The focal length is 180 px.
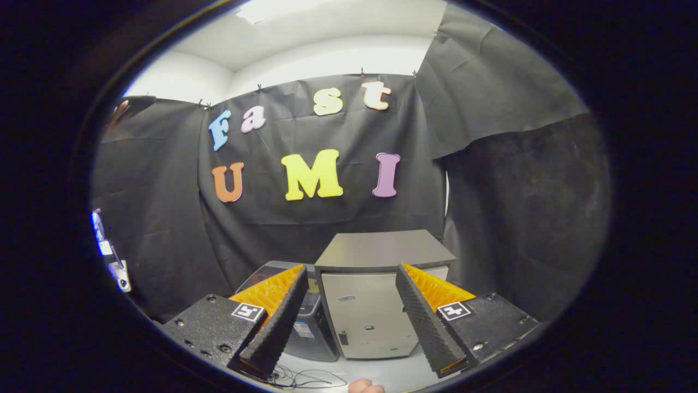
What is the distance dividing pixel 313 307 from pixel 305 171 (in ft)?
2.49

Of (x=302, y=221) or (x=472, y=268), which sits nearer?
(x=472, y=268)

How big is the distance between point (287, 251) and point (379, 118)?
3.438ft

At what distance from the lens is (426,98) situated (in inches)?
33.15

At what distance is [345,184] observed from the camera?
937 mm

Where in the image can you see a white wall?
(328, 60)

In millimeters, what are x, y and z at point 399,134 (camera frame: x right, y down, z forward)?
(254, -420, 898)

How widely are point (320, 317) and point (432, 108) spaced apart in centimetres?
131.2

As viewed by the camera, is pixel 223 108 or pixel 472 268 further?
pixel 223 108

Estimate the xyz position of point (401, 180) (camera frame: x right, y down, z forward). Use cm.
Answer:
(26.1, -12.0, 93.6)

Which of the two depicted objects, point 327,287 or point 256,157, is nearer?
point 327,287

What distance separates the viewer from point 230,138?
2.948ft

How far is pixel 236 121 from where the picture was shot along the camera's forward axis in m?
0.89

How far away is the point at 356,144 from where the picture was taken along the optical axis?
0.91 m

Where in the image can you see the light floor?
[398, 373]

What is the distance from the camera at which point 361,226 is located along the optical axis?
0.97 m

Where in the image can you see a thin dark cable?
(305, 377)

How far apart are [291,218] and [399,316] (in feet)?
2.67

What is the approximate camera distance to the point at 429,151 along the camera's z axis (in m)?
0.90

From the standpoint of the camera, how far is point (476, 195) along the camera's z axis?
2.137ft
